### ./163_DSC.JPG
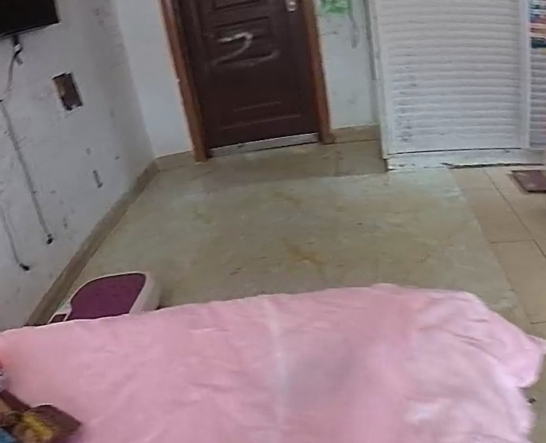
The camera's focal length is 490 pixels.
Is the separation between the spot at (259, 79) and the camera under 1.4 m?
no
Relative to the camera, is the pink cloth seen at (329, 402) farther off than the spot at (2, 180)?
no
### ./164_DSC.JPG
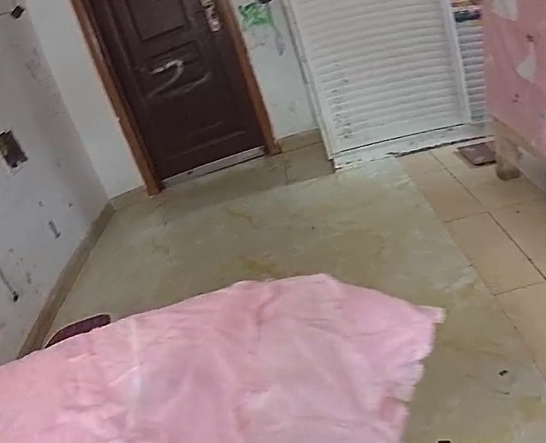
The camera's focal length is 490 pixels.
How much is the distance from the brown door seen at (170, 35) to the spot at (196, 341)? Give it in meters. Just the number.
2.89
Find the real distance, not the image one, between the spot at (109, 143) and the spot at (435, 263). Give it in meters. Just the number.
2.27
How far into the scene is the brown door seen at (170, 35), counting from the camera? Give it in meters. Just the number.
2.83
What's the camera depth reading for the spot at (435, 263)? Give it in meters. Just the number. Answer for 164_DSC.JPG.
1.57
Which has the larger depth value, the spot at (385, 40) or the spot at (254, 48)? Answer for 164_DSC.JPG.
spot at (254, 48)
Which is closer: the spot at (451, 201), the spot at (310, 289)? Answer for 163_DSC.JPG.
spot at (310, 289)
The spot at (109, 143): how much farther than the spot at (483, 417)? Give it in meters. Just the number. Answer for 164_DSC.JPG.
2.06
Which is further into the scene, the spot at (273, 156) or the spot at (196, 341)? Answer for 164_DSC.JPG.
spot at (273, 156)
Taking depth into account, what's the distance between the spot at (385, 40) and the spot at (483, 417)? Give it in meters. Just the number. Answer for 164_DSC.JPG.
1.87
